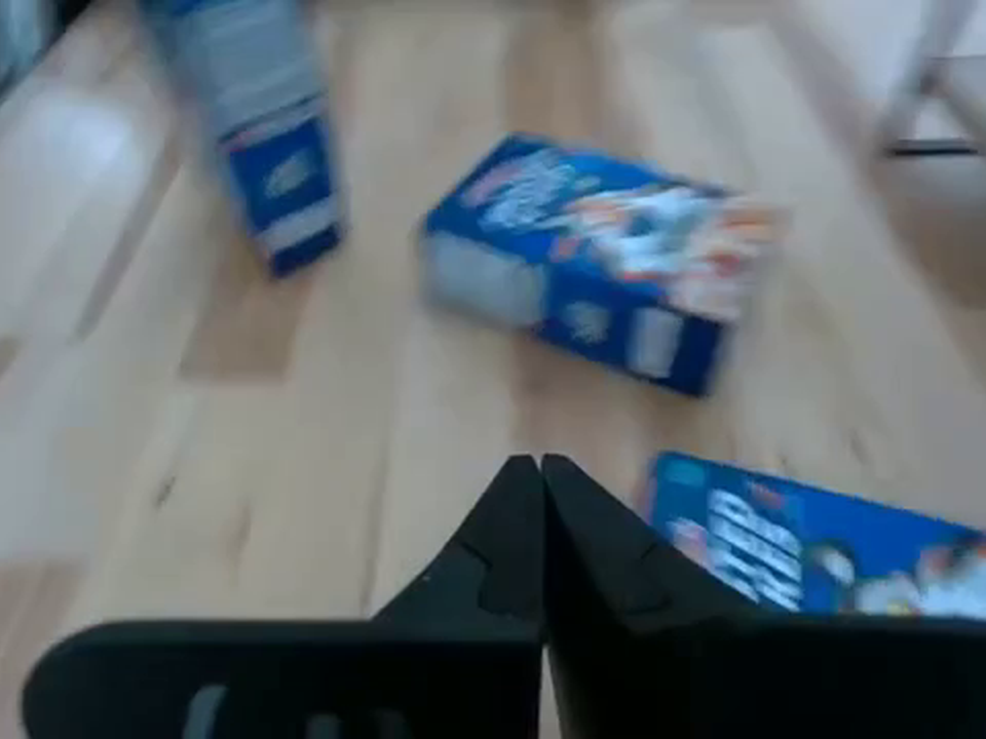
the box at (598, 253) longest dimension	12.0 cm
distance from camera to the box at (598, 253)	23.7 cm
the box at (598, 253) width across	8.0 cm
